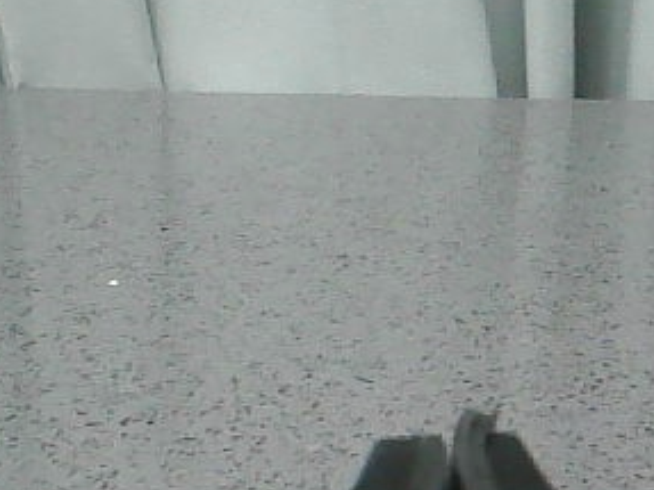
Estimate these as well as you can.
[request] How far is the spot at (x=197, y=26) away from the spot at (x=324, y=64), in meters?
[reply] Approximately 0.077 m
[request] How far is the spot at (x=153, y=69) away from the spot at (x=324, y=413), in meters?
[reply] Approximately 0.396 m
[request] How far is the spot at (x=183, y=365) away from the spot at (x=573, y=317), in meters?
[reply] Approximately 0.126 m
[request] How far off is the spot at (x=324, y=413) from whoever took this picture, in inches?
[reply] Approximately 12.3 in
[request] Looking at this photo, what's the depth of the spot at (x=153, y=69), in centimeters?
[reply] Approximately 66.6 cm
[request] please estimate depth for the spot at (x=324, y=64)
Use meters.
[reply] Approximately 0.650 m
